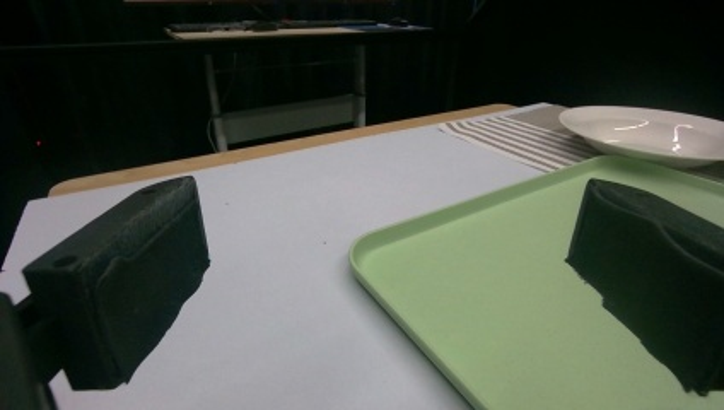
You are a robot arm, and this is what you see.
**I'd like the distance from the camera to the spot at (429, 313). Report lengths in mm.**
236mm

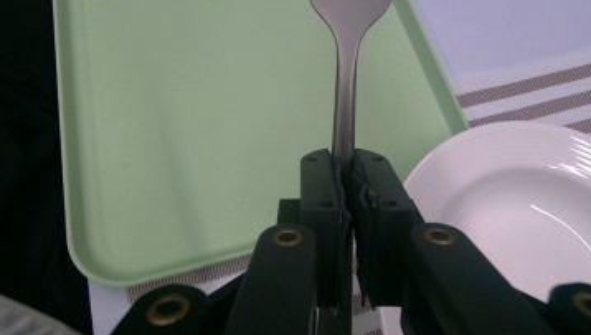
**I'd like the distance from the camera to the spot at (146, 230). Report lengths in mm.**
226mm

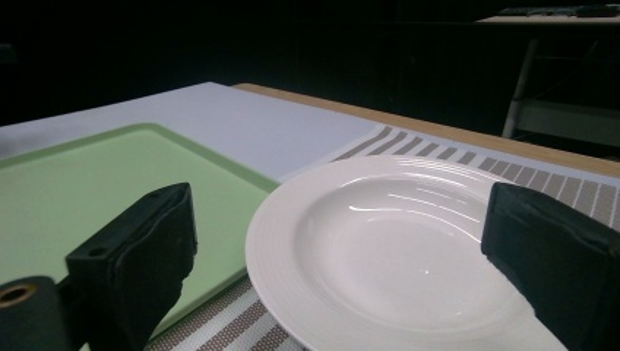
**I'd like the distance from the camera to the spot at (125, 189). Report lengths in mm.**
336mm

